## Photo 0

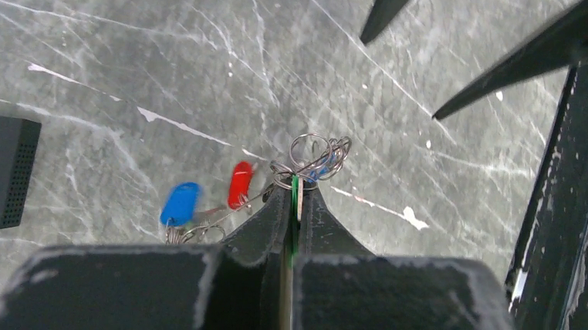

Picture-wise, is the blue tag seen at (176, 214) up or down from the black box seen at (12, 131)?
down
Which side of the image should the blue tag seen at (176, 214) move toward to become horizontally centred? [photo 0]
right
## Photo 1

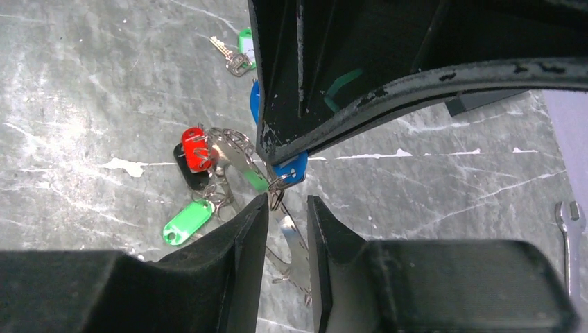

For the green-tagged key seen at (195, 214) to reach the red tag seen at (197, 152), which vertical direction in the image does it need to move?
up
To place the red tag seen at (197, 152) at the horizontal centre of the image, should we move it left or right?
right
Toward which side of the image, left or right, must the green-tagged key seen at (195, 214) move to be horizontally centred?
right
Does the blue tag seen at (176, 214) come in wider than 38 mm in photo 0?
No
